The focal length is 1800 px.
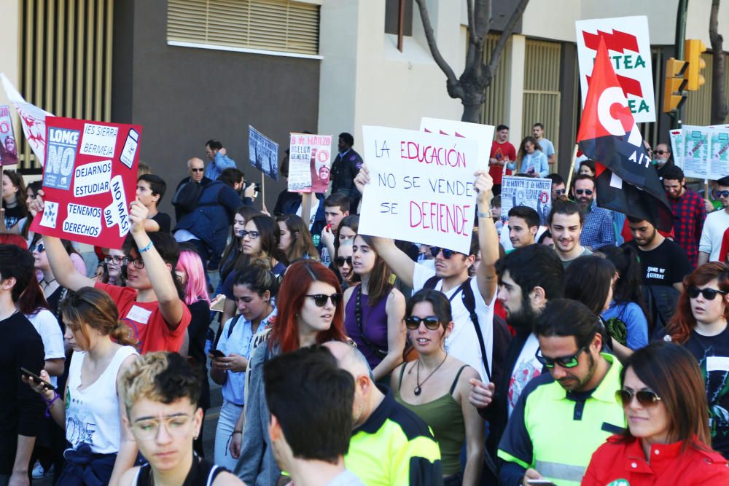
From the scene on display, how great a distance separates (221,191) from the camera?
19.2 meters

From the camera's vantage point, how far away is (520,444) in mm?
6798

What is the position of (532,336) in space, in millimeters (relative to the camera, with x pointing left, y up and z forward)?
(-731, -406, 7834)

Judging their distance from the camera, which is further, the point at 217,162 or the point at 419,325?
the point at 217,162

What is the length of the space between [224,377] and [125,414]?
3551 mm

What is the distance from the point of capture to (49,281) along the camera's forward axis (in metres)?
12.6

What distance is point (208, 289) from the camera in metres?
14.4

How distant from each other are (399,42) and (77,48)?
9.56 meters

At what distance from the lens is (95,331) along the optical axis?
326 inches

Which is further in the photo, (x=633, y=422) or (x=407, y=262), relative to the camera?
(x=407, y=262)

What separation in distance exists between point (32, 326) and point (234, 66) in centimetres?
2128

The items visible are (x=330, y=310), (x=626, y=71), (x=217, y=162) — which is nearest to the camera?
(x=330, y=310)

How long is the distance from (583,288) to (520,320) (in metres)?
0.70

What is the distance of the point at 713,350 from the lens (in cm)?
897

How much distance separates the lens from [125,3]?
89.6 ft

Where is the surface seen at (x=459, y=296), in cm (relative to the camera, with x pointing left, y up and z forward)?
(-53, -30, 995)

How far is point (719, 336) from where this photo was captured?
913cm

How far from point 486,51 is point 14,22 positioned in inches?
705

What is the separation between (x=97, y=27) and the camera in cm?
2709

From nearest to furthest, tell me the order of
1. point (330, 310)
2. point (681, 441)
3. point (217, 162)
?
1. point (681, 441)
2. point (330, 310)
3. point (217, 162)

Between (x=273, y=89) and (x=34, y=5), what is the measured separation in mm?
6820

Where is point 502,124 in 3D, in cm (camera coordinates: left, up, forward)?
(-313, 269, 4076)
